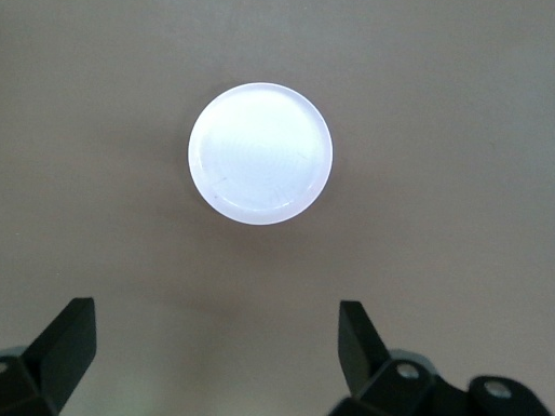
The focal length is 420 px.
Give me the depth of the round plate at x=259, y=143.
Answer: 550 millimetres
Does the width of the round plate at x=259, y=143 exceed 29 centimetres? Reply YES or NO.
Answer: NO
